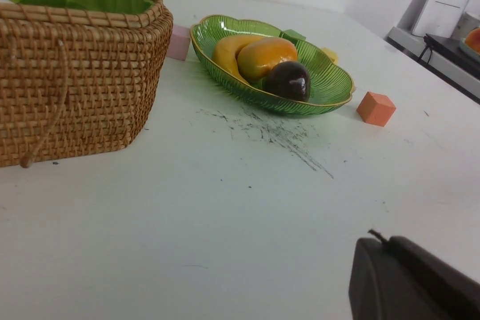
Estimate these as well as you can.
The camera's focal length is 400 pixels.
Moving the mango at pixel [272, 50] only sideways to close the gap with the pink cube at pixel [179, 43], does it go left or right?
left
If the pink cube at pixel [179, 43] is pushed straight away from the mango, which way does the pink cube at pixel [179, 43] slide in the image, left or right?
left
